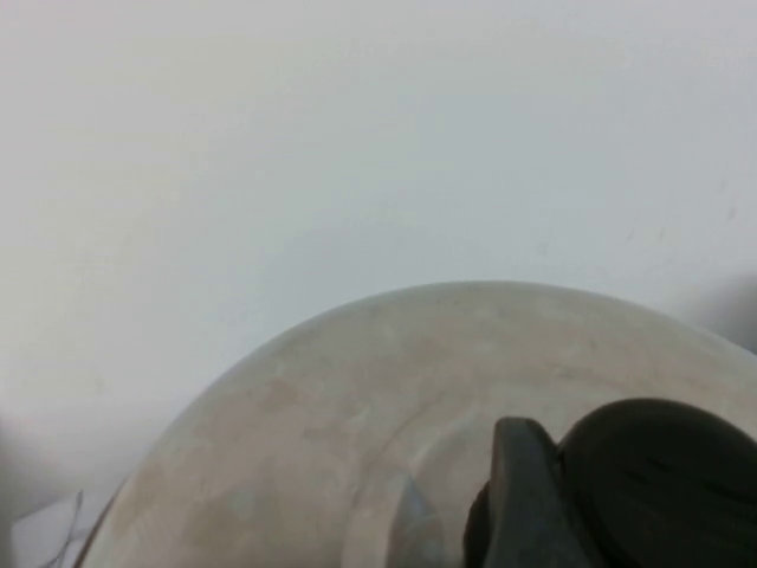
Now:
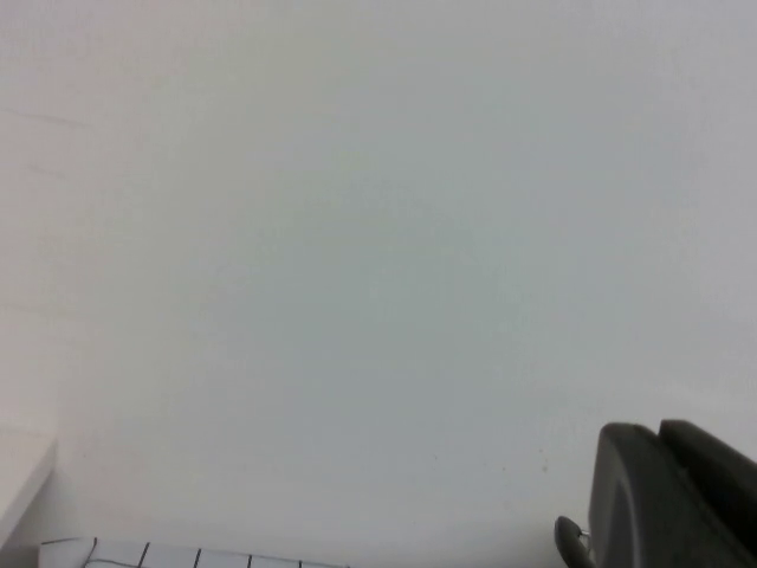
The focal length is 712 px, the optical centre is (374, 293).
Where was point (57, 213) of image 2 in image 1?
out of view
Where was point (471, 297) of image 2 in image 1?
out of view
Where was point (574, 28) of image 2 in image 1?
out of view
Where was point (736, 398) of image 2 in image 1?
out of view
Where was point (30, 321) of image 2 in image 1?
out of view
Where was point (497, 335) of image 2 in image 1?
[594, 35]
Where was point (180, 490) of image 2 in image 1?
[167, 416]
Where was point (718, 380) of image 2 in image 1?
out of view
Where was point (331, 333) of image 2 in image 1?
[293, 124]
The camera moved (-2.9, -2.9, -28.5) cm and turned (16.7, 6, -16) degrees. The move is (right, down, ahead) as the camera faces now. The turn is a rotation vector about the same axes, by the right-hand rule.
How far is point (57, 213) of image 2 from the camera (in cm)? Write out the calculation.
Same point in image 1: out of view, so can't triangulate
Depth ~ 60.2 cm
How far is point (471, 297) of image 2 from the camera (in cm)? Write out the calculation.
Same point in image 1: out of view, so can't triangulate
Depth ~ 64.4 cm
